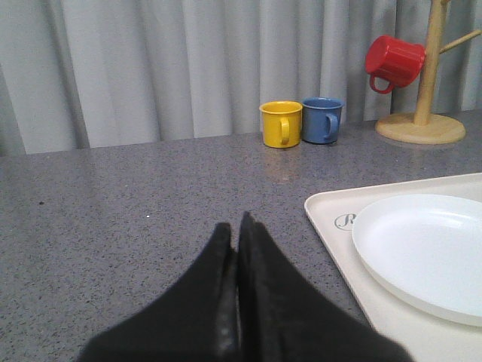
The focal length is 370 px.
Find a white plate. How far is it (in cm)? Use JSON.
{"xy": [417, 241], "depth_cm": 39.0}
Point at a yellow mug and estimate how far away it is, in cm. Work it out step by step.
Position in the image: (282, 115)
Edge pixels: (263, 124), (300, 124)
Apparent span = 300 - 263 = 37 px
True span: about 6.6 cm
Distance = focal length * true span / apparent span = 370 * 6.6 / 37 = 66.0 cm
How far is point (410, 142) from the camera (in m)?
0.649
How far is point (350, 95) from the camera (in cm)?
76.5
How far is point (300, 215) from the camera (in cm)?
45.5
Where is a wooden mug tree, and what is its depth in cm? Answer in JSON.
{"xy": [422, 127], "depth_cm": 68.2}
